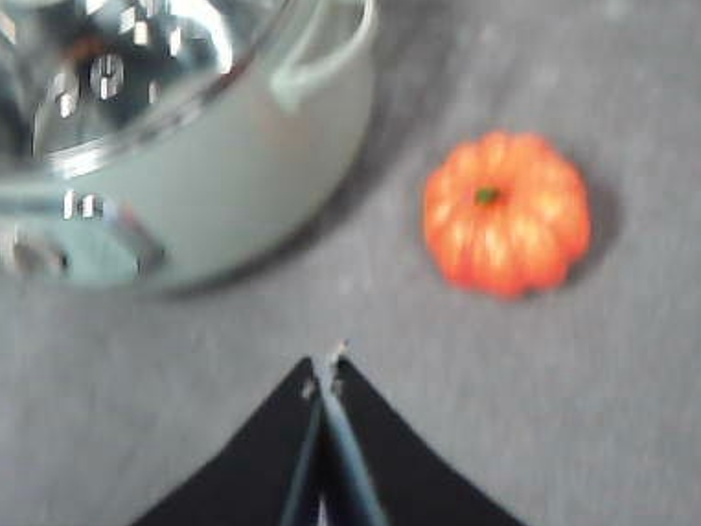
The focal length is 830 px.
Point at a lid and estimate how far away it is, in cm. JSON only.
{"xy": [57, 45], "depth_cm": 52.7}
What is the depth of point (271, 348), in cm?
44.6
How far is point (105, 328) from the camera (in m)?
0.487
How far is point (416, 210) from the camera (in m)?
0.465
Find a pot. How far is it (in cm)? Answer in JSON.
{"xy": [135, 78], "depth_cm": 54.3}
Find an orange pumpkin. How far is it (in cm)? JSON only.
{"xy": [506, 221], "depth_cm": 38.4}
